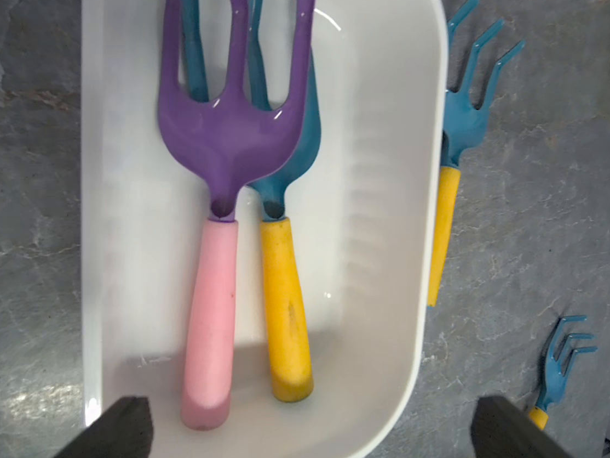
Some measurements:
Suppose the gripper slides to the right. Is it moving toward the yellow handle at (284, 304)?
No.
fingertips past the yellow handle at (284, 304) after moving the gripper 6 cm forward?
No.
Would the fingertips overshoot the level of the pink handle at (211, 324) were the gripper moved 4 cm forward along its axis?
No.
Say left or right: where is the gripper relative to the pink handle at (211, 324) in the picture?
Right.
